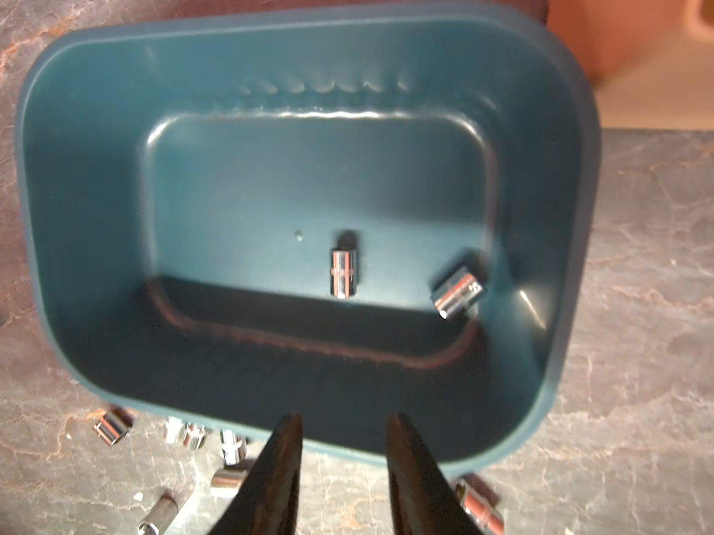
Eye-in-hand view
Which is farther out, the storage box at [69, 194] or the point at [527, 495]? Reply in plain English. The farther one is the point at [527, 495].
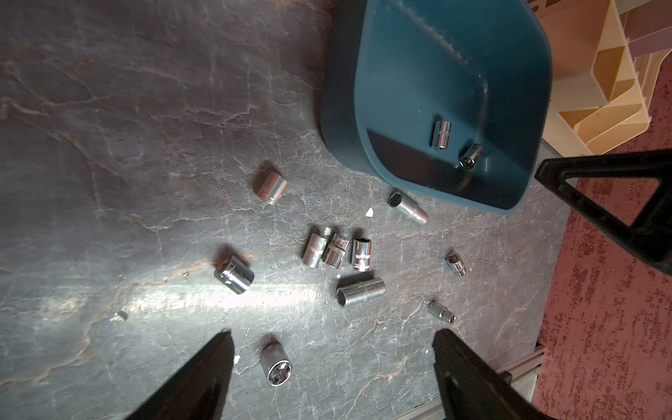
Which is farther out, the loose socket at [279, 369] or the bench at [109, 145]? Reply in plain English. The farther one is the loose socket.
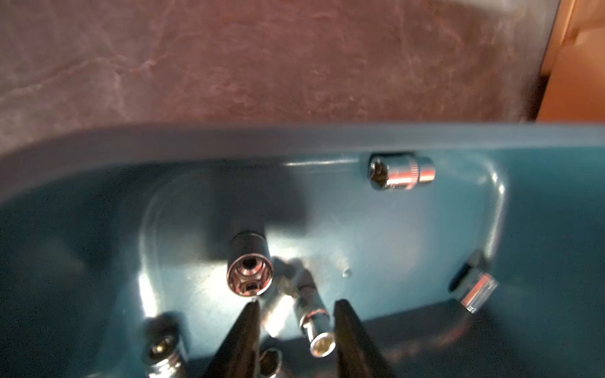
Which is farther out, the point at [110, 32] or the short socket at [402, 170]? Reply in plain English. The farther one is the short socket at [402, 170].
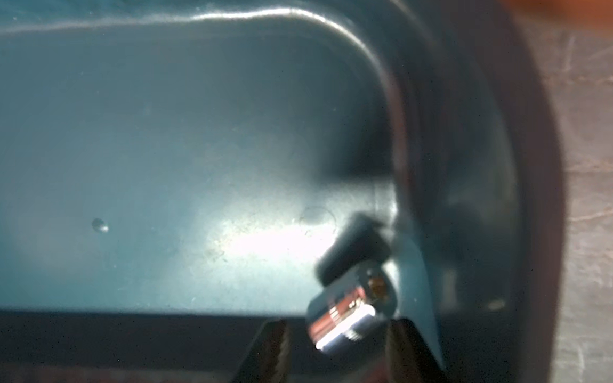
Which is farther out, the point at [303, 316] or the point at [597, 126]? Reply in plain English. The farther one is the point at [303, 316].
